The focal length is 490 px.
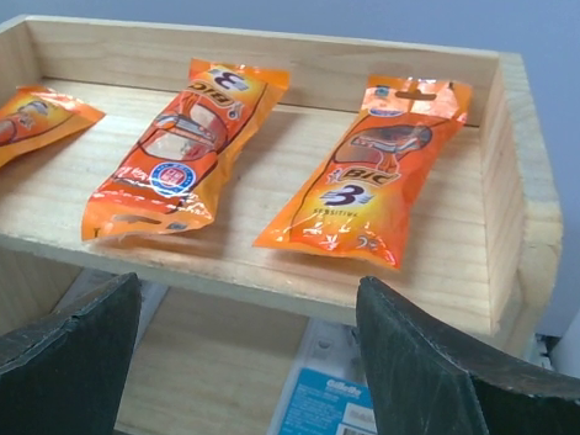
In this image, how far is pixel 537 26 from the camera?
0.486 meters

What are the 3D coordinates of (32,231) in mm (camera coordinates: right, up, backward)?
(-148, -8, -269)

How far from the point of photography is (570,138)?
55.1cm

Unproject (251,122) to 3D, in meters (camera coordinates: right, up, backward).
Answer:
(-0.025, 0.062, -0.320)

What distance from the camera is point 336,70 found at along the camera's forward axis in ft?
1.172

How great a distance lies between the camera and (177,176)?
0.876 ft

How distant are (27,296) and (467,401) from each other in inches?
18.70

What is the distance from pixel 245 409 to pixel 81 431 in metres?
0.336

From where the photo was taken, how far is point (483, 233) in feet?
0.892

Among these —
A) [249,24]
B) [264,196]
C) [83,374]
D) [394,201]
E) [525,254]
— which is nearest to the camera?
[83,374]

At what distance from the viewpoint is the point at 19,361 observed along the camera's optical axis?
0.259 ft

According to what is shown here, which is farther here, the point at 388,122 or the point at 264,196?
the point at 388,122

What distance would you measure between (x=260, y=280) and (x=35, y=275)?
31.5 cm

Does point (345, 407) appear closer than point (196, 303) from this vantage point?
Yes

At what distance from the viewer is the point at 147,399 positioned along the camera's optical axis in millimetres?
419

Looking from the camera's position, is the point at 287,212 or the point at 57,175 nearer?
the point at 287,212

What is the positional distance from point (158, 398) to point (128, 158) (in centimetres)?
24.5

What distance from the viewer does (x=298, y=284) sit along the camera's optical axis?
24.2cm

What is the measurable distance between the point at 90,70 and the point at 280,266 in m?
0.272

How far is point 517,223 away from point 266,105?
0.601 ft

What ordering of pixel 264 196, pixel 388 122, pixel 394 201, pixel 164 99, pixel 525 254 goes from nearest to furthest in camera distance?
pixel 525 254, pixel 394 201, pixel 264 196, pixel 388 122, pixel 164 99

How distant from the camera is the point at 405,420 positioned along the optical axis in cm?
9.7

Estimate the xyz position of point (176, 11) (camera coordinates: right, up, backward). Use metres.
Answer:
(-0.129, 0.233, -0.545)
